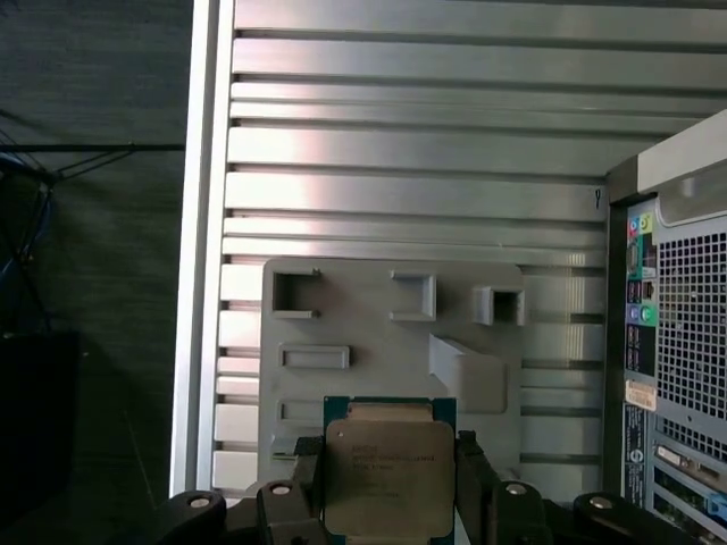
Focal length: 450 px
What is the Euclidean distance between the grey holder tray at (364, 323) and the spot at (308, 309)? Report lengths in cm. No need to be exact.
5 cm
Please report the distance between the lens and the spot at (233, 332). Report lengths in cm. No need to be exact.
39 cm
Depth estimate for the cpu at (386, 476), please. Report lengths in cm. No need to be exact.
15 cm
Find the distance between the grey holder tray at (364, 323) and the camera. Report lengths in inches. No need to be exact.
15 in
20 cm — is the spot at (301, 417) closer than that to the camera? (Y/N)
N
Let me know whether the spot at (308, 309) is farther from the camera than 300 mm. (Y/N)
Y
